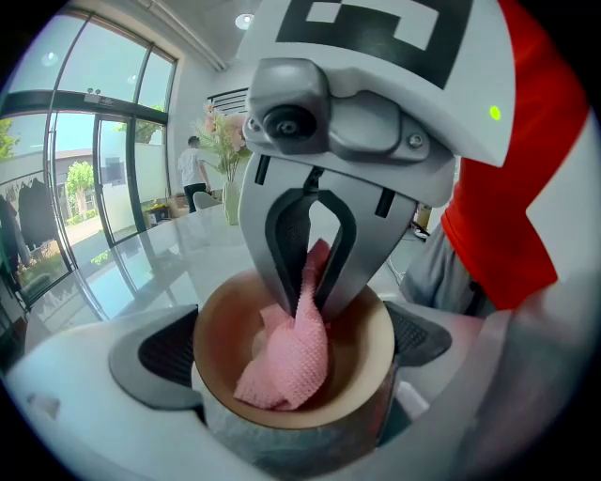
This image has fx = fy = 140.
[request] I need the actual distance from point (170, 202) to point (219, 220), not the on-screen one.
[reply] 324.8 cm
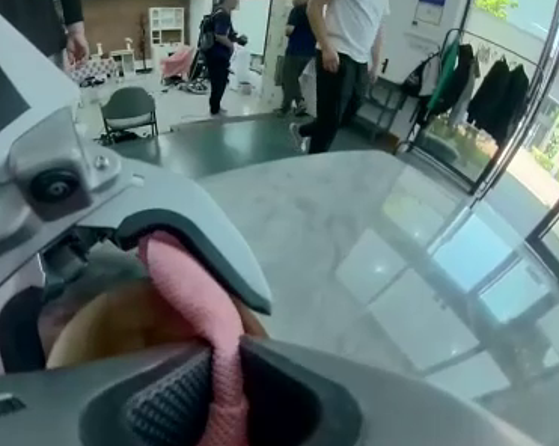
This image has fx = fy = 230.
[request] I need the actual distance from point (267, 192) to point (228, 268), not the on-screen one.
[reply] 21.0 cm
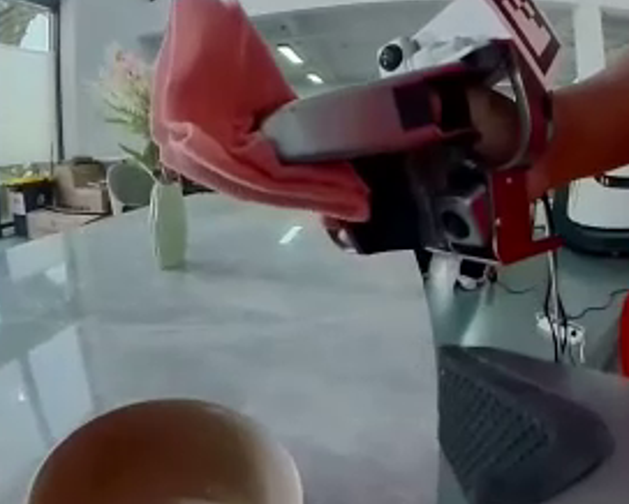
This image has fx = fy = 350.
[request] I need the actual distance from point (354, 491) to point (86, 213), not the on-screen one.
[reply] 333.1 cm
